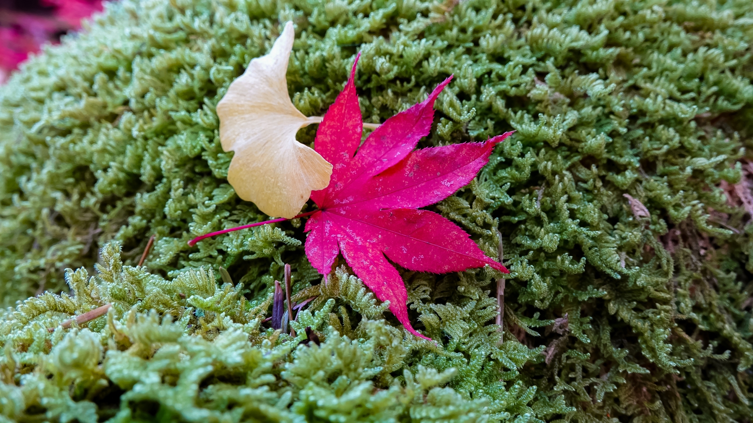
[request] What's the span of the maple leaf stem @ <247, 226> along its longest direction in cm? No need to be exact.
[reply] 3
